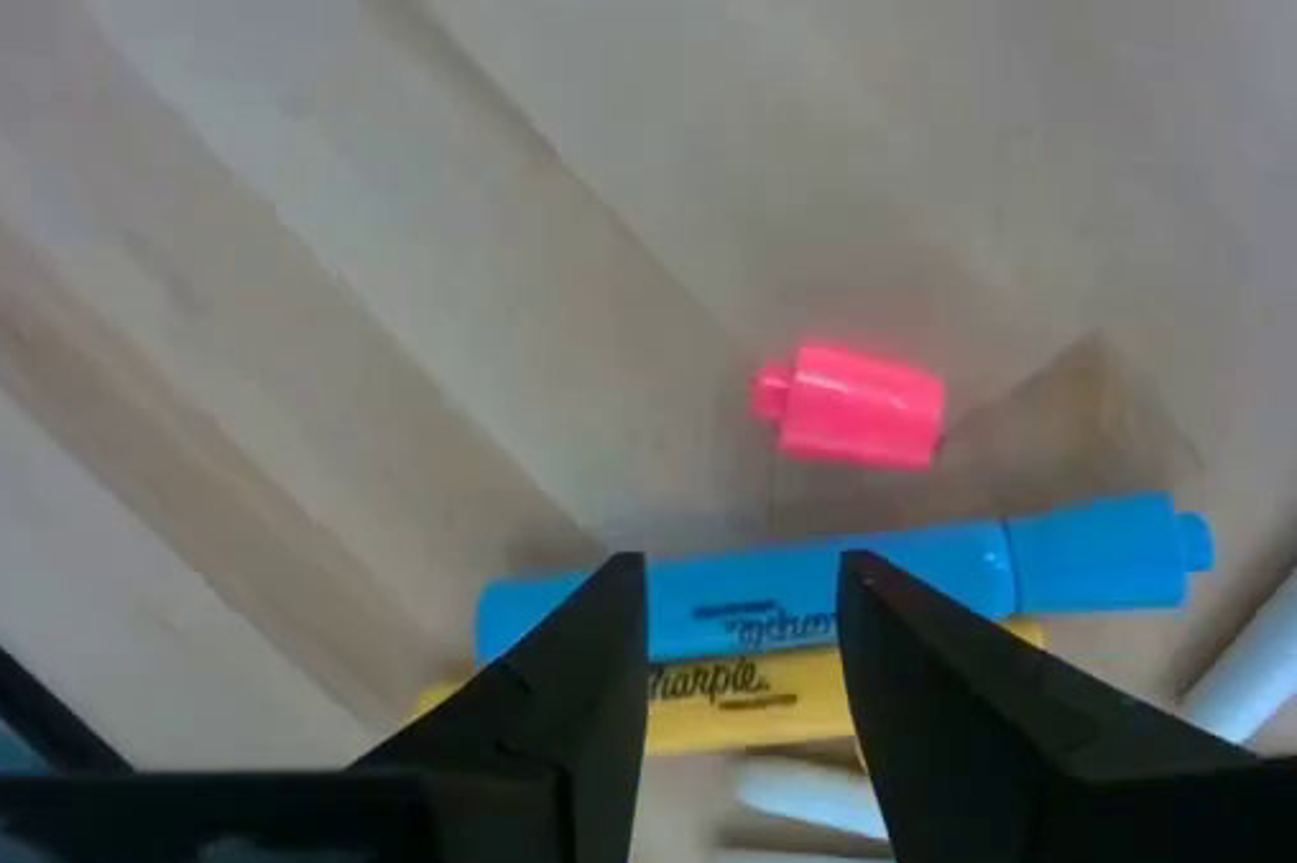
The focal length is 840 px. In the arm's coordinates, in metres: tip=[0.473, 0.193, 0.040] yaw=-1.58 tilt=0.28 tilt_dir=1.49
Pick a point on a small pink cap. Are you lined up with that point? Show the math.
Small pink cap: at (851, 404)
Where the gripper would land: (806, 487)
Gap right in the image ≈ 0.007 m
Gap up in the image ≈ 0.017 m
Image right, in the arm's axes = (cos(yaw), sin(yaw)) = (cos(-1.58), sin(-1.58)) = (-0.009, -1.000)
Image up, in the arm's axes = (-sin(yaw), cos(yaw)) = (1.000, -0.009)
Move = gap right × image right + gap up × image up = 0.007 × (-0.009, -1.000) + 0.017 × (1.000, -0.009) = (0.017, -0.007) m
Target = tip + move = (0.473, 0.193) + (0.017, -0.007) = (0.490, 0.186) m
Distance to move = √(0.017² + (-0.007)²) = 0.018 m
Lined up (within 0.02 m)? 0.018 < 0.02, so yes
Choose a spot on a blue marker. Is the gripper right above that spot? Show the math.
Blue marker: at (1106, 552)
Where the gripper would land: (806, 487)
Gap right in the image ≈ 0.047 m
Gap up in the image ≈ -0.002 m
Image right, in the arm's axes = (cos(yaw), sin(yaw)) = (cos(-1.58), sin(-1.58)) = (-0.009, -1.000)
Image up, in the arm's axes = (-sin(yaw), cos(yaw)) = (1.000, -0.009)
Move = gap right × image right + gap up × image up = 0.047 × (-0.009, -1.000) + (-0.002) × (1.000, -0.009) = (-0.002, -0.047) m
Target = tip + move = (0.473, 0.193) + (-0.002, -0.047) = (0.471, 0.146) m
Distance to move = √((-0.002)² + (-0.047)²) = 0.047 m
Lined up (within 0.02 m)? 0.047 ≥ 0.02, so no
